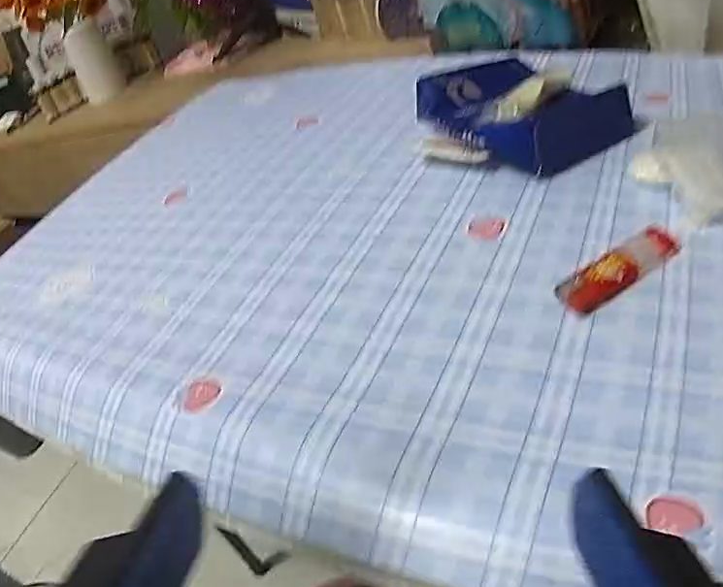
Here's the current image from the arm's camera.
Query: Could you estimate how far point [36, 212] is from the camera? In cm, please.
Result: Somewhere near 148.4 cm.
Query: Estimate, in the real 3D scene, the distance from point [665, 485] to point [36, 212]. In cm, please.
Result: I get 166.4 cm.
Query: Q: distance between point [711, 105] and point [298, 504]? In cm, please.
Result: My estimate is 47.7 cm.
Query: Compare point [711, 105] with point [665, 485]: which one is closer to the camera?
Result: That would be point [665, 485].
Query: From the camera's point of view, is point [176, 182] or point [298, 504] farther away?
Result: The more distant is point [176, 182].
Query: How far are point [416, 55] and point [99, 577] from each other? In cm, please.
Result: Roughly 84.7 cm in a straight line.
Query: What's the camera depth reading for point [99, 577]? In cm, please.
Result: I'd estimate 8.0 cm.
